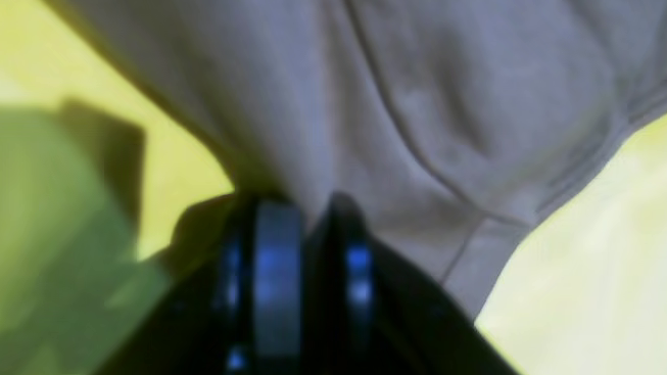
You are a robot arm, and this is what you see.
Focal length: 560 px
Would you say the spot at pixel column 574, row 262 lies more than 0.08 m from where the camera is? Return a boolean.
True
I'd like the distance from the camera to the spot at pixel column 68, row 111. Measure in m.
Maybe 0.087 m.
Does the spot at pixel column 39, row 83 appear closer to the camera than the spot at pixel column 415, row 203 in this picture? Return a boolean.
True
